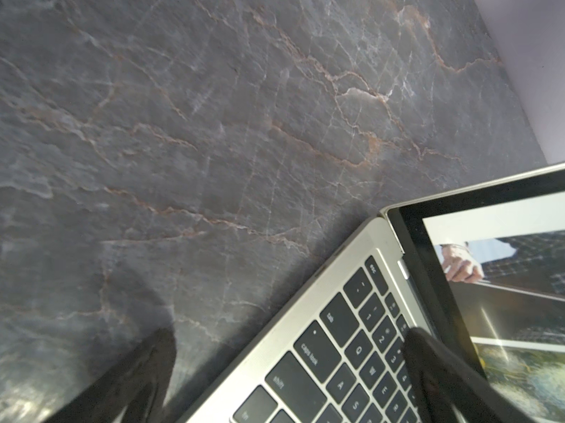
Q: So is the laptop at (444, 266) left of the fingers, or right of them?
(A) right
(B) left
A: A
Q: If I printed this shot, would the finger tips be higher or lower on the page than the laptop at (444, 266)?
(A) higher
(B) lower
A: B
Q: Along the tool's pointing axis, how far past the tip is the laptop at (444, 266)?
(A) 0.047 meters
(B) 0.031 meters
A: A
